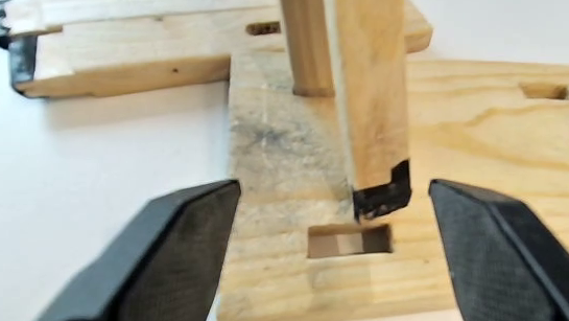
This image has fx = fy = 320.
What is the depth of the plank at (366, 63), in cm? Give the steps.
Physical span ≈ 2.5 cm
Edges: (332, 65), (404, 62)
Span in pixels = √((404 − 332)² + (65 − 62)²) = 72 px
Distance = focal length × physical span / span in pixels = 320 × 2.5 / 72 = 11.1 cm
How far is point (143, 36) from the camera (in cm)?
17.6
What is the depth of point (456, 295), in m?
0.08
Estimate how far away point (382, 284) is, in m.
0.12
